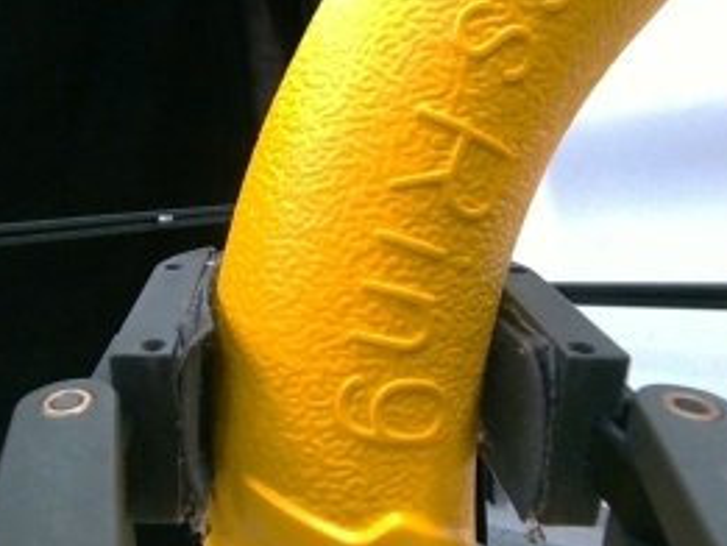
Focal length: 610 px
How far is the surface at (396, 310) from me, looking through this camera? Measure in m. 0.076
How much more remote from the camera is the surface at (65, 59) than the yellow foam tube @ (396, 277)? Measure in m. 1.055
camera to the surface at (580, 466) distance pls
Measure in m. 0.079
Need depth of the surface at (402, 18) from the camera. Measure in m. 0.072
